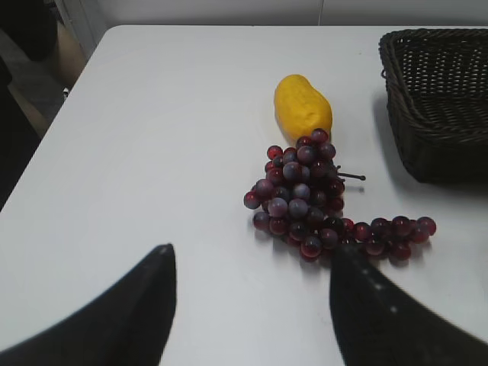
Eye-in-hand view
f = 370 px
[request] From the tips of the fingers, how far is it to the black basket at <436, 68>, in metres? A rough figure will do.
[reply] Approx. 0.45 metres
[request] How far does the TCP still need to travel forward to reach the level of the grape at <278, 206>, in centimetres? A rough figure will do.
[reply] Approx. 20 centimetres
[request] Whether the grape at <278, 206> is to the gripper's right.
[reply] Yes
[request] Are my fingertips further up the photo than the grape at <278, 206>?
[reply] No
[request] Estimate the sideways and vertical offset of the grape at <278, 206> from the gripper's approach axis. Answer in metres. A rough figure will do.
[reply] 0.03 metres right, 0.07 metres down
